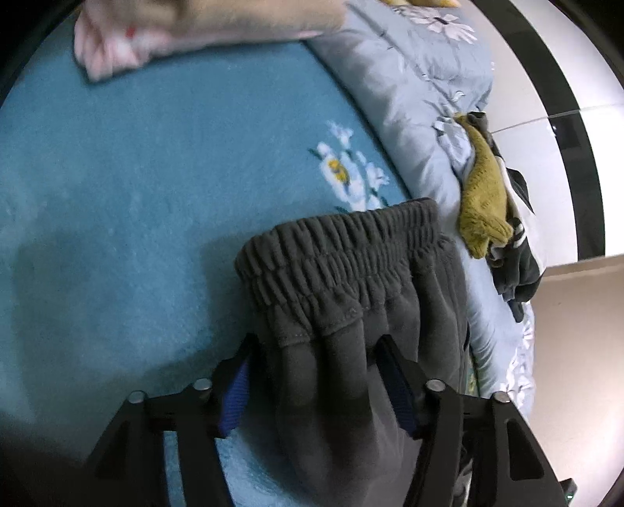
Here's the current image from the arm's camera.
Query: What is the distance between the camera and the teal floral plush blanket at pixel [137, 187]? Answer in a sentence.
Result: From the viewpoint of this photo, the teal floral plush blanket at pixel [137, 187] is 9.4 centimeters away.
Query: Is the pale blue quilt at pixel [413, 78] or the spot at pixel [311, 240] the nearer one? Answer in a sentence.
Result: In this photo, of the pale blue quilt at pixel [413, 78] and the spot at pixel [311, 240], the one closer to the camera is the spot at pixel [311, 240].
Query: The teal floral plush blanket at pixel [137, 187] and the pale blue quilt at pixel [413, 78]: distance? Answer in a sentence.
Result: The pale blue quilt at pixel [413, 78] lies at a distance from the teal floral plush blanket at pixel [137, 187] of about 40.2 centimeters.
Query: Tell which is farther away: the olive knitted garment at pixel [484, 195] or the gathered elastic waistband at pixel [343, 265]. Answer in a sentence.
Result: Of the olive knitted garment at pixel [484, 195] and the gathered elastic waistband at pixel [343, 265], the more distant from the viewpoint is the olive knitted garment.
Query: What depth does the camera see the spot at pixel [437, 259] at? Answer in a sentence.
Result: The spot at pixel [437, 259] sits 13.8 centimeters from the camera.
